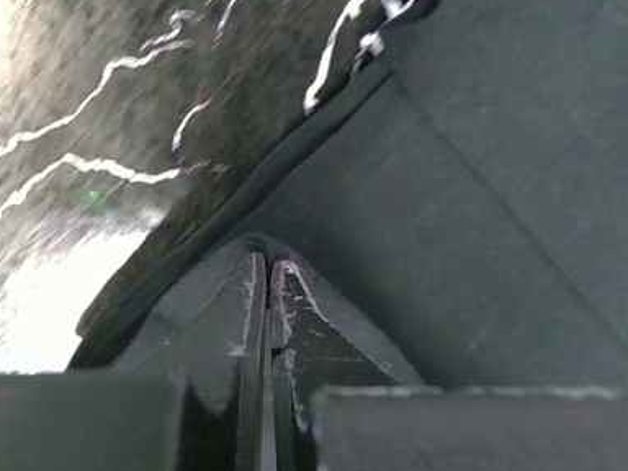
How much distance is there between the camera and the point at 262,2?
6.94 inches

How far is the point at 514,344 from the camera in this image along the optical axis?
9.27 inches

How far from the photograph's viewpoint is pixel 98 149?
7.09 inches

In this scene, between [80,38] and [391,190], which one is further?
[391,190]

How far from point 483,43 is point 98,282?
0.457ft

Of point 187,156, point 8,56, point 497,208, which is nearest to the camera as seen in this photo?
point 8,56

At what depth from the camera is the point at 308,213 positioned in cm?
20.1

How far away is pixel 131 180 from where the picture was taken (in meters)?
0.186

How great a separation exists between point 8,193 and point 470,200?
0.471 ft

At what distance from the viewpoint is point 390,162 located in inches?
7.95

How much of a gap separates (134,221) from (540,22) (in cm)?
13.9

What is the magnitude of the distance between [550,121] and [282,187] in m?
0.091

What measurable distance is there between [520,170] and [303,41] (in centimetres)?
8.5

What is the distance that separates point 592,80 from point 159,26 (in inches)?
5.45

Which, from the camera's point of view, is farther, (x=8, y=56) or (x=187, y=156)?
(x=187, y=156)

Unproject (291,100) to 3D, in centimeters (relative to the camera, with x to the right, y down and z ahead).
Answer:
(-0.7, -4.0, 18.8)

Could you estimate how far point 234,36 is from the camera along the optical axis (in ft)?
0.583

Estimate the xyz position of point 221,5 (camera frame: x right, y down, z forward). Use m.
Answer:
(-0.026, -0.064, 0.174)

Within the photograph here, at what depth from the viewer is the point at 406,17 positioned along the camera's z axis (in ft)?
0.612

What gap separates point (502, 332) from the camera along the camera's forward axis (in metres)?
0.232

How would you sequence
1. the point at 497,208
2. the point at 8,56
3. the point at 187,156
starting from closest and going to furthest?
the point at 8,56 < the point at 187,156 < the point at 497,208

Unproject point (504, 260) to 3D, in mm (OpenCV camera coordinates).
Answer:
(65, 8, 223)

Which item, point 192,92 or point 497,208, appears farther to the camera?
point 497,208
